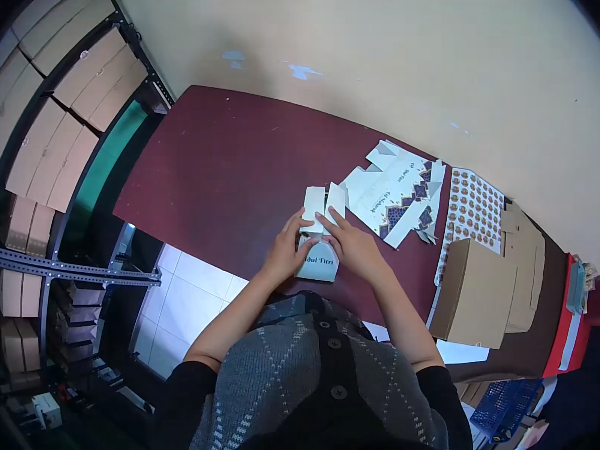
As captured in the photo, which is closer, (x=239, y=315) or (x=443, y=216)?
(x=239, y=315)

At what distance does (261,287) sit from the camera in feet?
1.37

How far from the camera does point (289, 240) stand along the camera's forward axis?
43.5 cm

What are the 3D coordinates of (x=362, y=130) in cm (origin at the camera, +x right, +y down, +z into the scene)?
(22.9, -34.5, 76.9)

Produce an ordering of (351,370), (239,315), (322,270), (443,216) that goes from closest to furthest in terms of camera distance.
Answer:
(351,370) → (239,315) → (322,270) → (443,216)

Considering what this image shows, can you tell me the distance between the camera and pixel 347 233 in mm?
437

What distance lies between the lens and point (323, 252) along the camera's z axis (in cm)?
49.9

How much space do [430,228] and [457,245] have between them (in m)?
0.12

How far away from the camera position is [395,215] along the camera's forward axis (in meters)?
0.69

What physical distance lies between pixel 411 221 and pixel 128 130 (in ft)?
4.95

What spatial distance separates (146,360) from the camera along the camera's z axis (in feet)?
3.90

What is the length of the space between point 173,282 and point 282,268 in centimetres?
130.2

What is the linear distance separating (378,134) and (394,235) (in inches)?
14.91

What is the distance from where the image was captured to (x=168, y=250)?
1.46 m

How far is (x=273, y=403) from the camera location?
0.19 m

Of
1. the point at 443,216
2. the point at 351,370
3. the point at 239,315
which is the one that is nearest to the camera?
the point at 351,370

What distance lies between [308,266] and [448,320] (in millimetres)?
419

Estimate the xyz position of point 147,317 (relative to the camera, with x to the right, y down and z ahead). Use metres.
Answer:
(-1.086, 0.651, 1.271)

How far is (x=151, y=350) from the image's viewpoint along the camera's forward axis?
4.008 feet

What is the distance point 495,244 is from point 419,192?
0.40 metres

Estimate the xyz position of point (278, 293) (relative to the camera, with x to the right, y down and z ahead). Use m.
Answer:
(-0.062, 0.194, 0.629)
